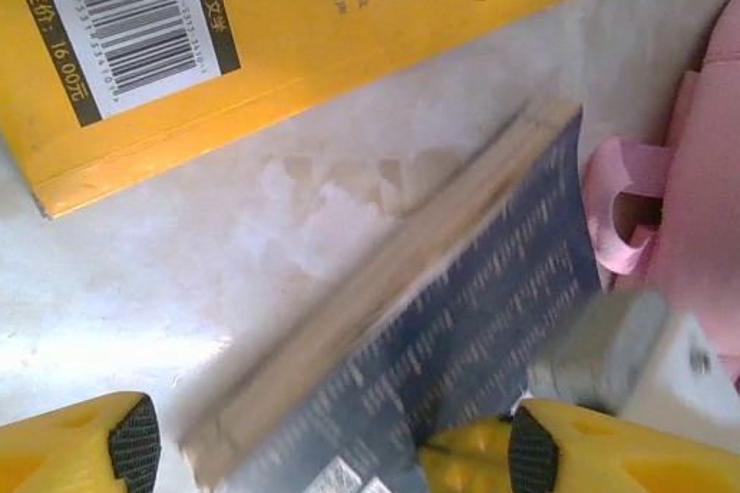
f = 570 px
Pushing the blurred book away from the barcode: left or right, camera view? right
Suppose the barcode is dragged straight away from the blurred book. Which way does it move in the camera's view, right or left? left
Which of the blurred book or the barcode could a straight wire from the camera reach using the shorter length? the barcode
